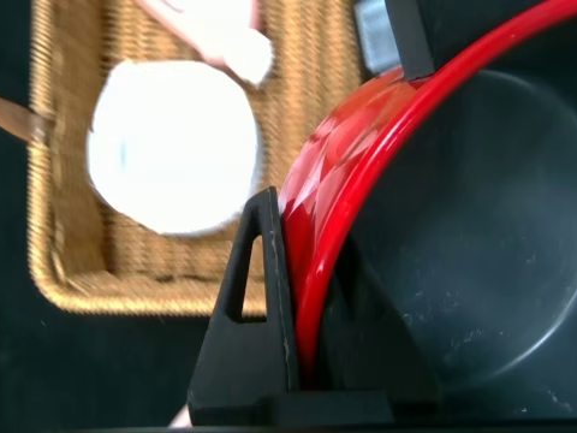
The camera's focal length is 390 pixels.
Operator: closer one? the pot at (x=479, y=206) / the surface at (x=367, y=65)
Robot: The pot at (x=479, y=206) is closest.
Operator: What distance is the surface at (x=515, y=200) from the camera at? No need to be exact.
Robot: The depth is 150 mm.
Operator: For this image, determine the depth of the surface at (x=430, y=393). No need to be exact.
Robot: About 66 mm.
Operator: Based on this photo, what's the distance between the pot at (x=479, y=206) and the surface at (x=367, y=65)? No need to be exact.
Robot: Best guess: 126 mm.
Operator: Could you estimate how far the surface at (x=280, y=167) is from the camera? No need to be exact.
Robot: I'd estimate 258 mm.
Operator: Find the depth of the surface at (x=124, y=391). No need to be exact.
Robot: I'd estimate 251 mm.
